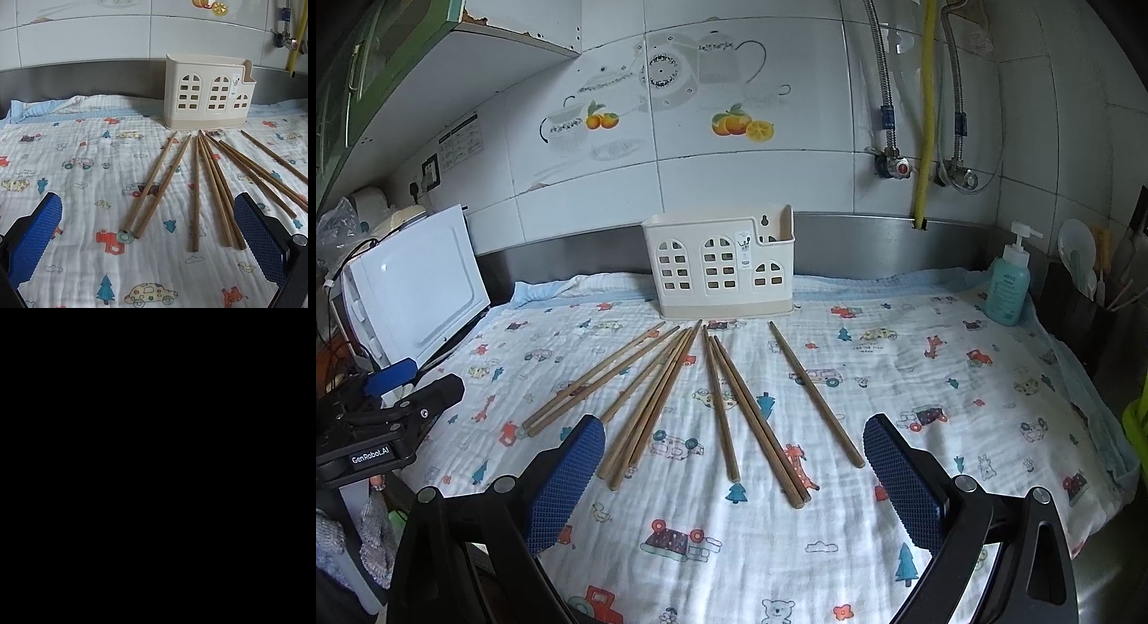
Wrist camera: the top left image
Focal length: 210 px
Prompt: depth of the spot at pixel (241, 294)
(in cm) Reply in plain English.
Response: The spot at pixel (241, 294) lies at roughly 17.3 centimetres from the camera.

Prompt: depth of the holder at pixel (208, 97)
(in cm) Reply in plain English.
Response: The holder at pixel (208, 97) lies at roughly 39.3 centimetres from the camera.

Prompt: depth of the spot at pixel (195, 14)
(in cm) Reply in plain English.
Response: The spot at pixel (195, 14) lies at roughly 42.9 centimetres from the camera.

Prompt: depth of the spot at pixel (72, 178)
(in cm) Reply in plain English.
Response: The spot at pixel (72, 178) lies at roughly 30.0 centimetres from the camera.

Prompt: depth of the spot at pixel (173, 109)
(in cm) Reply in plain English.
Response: The spot at pixel (173, 109) lies at roughly 40.4 centimetres from the camera.

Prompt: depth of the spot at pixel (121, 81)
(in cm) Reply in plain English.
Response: The spot at pixel (121, 81) lies at roughly 47.8 centimetres from the camera.

